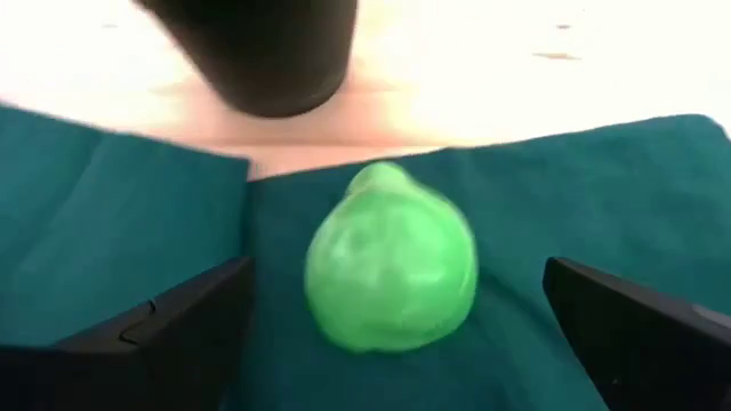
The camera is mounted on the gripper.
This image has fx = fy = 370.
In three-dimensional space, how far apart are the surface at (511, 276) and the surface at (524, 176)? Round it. about 4 centimeters
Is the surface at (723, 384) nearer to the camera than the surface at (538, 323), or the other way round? the surface at (723, 384)
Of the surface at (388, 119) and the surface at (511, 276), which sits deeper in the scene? the surface at (388, 119)
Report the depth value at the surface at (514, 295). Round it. about 13 centimeters
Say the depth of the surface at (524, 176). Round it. about 15 centimeters
